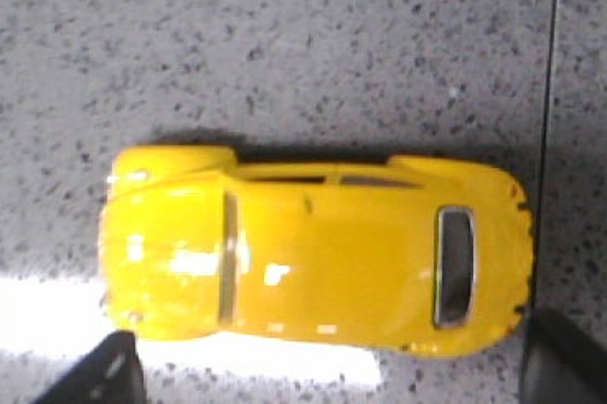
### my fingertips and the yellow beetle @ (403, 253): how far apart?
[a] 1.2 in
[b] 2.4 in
[b] 2.4 in

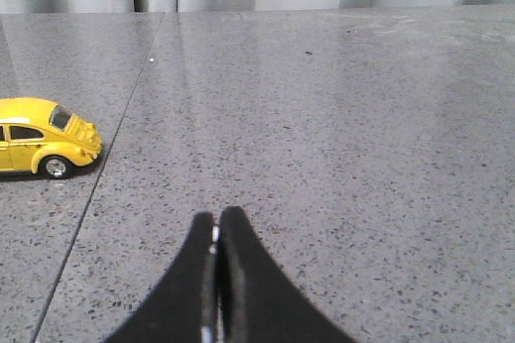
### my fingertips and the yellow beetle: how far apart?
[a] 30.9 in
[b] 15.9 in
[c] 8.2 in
[c] 8.2 in

